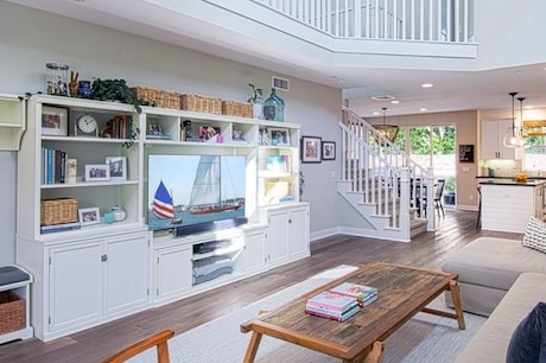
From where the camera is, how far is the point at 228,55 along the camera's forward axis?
16.7 feet

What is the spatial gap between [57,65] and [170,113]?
1.07 metres

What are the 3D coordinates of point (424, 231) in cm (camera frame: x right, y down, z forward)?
(283, 93, 749)

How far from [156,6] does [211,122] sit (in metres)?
1.78

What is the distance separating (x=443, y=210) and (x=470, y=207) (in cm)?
165

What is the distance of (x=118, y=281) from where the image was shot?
3.64 metres

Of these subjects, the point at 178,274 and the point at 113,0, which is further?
the point at 178,274

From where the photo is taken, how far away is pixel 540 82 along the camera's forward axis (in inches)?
250

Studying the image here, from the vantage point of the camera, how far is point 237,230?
4724 mm

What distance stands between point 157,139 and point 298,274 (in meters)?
2.27

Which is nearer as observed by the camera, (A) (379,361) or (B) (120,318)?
(A) (379,361)

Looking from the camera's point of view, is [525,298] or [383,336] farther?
[525,298]

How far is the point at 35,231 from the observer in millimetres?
3289

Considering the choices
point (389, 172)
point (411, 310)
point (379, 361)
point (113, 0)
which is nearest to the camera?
point (379, 361)

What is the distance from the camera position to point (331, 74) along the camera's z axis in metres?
5.95

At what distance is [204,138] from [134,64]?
109 cm

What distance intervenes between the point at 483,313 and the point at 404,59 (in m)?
3.47

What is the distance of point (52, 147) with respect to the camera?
147 inches

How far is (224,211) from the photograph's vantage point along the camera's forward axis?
4762 mm

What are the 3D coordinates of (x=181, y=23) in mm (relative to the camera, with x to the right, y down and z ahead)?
(-842, -1456, 3620)

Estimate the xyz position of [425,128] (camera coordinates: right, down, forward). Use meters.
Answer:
(4.54, -1.58, 11.69)

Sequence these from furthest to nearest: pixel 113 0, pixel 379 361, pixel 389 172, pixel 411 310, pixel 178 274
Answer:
pixel 389 172 → pixel 178 274 → pixel 113 0 → pixel 411 310 → pixel 379 361

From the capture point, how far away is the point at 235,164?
4883 millimetres
